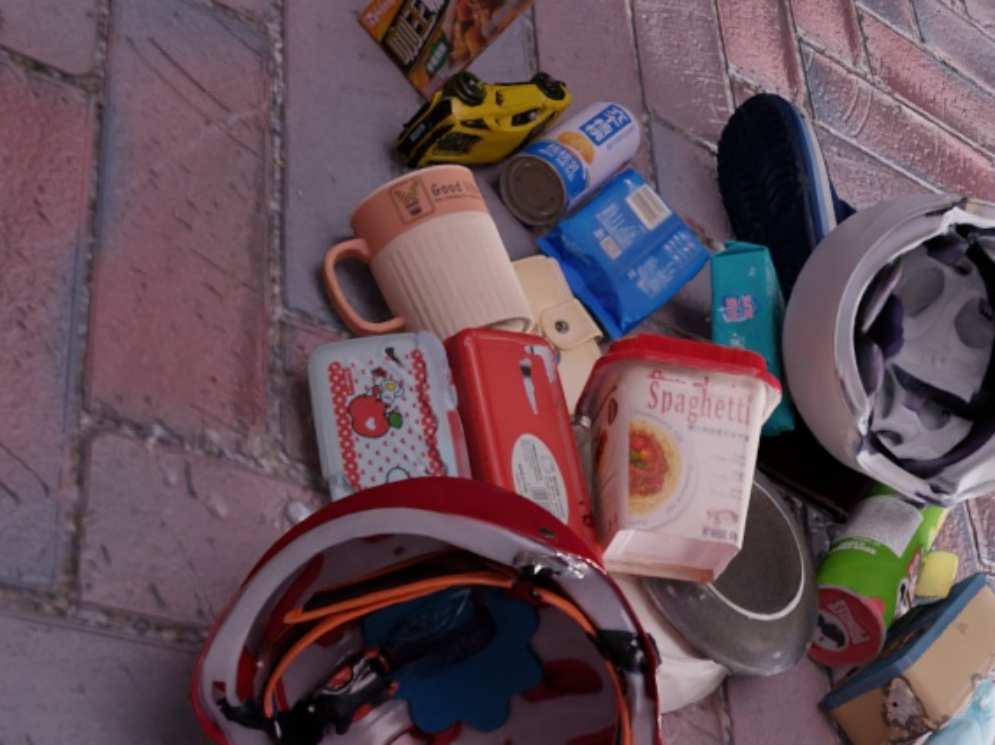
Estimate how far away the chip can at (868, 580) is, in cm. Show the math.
Opposite edges: (899, 495), (832, 669)
True size parallel to the image plane ≈ 14.3 cm
Size in the image = sqrt((899 - 832)^2 + (669 - 495)^2) = 186 px
Focal length ≈ 1610 px
Distance = focal length * true size / size in the image = 1610 * 14.3 / 186 = 123.8 cm
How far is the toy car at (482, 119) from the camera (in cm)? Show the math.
Opposite edges: (408, 121), (559, 115)
True size parallel to the image plane ≈ 10.5 cm
Size in the image = sqrt((559 - 408)^2 + (121 - 115)^2) = 151 px
Distance = focal length * true size / size in the image = 1610 * 10.5 / 151 = 112.0 cm
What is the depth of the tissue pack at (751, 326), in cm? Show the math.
Opposite edges: (742, 241), (762, 434)
True size parallel to the image plane ≈ 14.6 cm
Size in the image = sqrt((762 - 742)^2 + (434 - 241)^2) = 194 px
Distance = focal length * true size / size in the image = 1610 * 14.6 / 194 = 121.2 cm
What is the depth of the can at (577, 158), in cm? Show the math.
Opposite edges: (508, 210), (630, 111)
True size parallel to the image plane ≈ 11.6 cm
Size in the image = sqrt((630 - 508)^2 + (210 - 111)^2) = 157 px
Distance = focal length * true size / size in the image = 1610 * 11.6 / 157 = 119.0 cm
